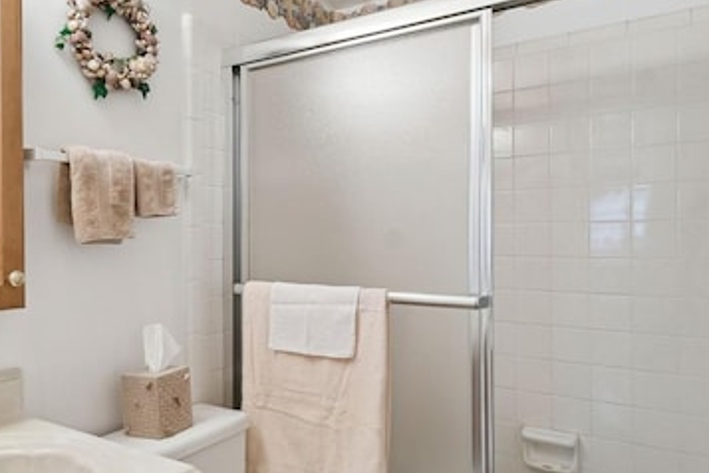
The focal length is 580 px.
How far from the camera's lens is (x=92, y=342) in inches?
56.8

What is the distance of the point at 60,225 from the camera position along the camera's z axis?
4.45 feet

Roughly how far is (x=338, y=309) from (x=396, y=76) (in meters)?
0.67

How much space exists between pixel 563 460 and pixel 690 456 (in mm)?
389

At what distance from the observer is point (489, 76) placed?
1.50m

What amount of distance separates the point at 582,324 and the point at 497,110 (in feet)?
2.85

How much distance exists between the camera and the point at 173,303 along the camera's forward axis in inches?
67.5

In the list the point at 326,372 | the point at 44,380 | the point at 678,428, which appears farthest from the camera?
the point at 678,428

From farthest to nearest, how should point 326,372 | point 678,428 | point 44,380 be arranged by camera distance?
point 678,428 → point 326,372 → point 44,380

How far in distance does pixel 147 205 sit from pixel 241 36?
85cm

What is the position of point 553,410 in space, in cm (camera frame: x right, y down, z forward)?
(72, 64, 227)

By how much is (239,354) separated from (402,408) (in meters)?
0.56

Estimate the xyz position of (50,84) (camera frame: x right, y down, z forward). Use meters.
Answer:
(-0.74, -0.37, 1.33)

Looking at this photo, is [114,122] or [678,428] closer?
[114,122]

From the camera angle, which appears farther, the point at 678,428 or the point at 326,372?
the point at 678,428

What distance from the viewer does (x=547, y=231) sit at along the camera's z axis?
2274 mm

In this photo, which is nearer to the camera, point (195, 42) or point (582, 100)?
point (195, 42)

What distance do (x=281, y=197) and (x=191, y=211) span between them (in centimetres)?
29

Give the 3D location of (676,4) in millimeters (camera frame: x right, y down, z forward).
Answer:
(1065, -782, 2066)

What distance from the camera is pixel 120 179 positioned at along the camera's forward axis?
4.49ft

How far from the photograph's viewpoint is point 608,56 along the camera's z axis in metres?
2.17

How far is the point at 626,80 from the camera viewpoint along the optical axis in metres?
2.14

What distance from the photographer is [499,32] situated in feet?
7.72
